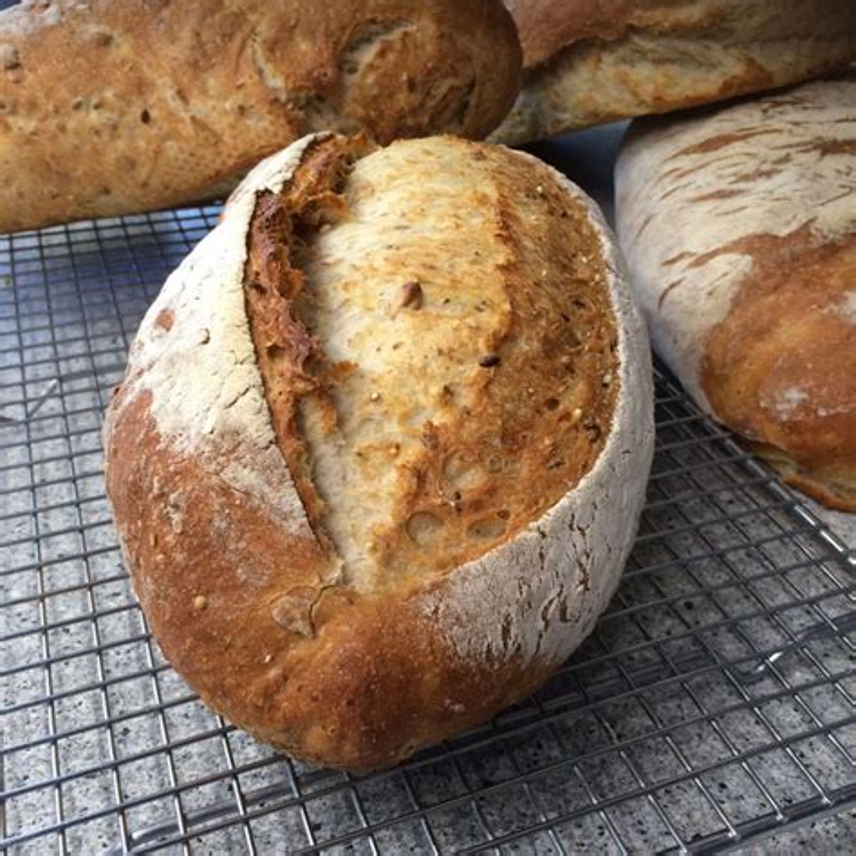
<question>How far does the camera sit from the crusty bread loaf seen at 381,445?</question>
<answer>21.3 inches.</answer>
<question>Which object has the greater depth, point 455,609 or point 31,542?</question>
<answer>Point 31,542.</answer>
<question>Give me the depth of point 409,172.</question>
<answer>25.9 inches.</answer>
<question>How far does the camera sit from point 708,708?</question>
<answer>22.7 inches.</answer>
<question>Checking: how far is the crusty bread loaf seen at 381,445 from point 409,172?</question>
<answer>6.3 inches.</answer>
